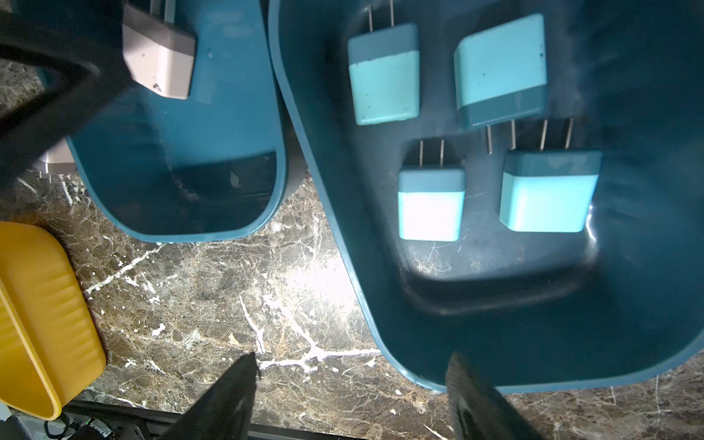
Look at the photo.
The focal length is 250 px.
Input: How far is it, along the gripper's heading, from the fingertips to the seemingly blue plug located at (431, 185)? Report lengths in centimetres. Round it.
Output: Around 9 cm forward.
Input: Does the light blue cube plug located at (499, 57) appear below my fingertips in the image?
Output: No.
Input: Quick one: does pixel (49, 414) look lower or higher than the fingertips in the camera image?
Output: Pixel (49, 414) is lower in the camera image.
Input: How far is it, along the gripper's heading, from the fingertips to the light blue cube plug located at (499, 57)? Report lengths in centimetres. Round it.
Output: Around 9 cm forward.
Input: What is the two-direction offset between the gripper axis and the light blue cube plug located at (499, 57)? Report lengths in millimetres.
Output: Aligning the claw with the light blue cube plug located at (499, 57) in the gripper's own frame takes 80 mm to the right and 103 mm up.
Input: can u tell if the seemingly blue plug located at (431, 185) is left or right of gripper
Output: For the seemingly blue plug located at (431, 185), it's right.
